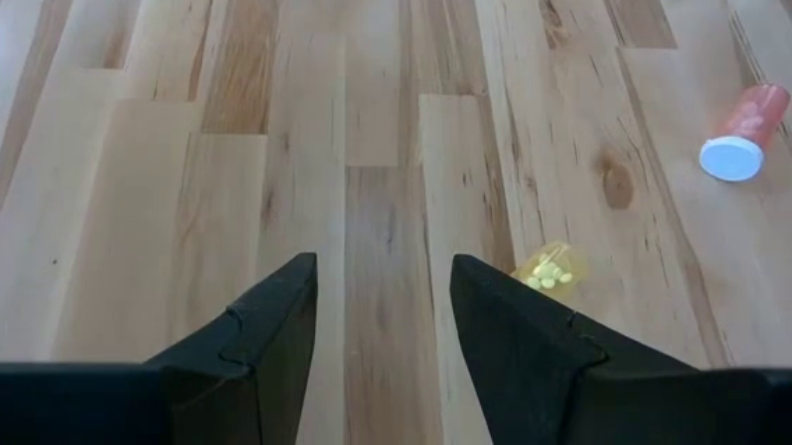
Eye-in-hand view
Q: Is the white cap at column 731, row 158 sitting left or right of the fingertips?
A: right
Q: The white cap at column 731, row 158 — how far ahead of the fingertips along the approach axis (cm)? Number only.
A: 14.1
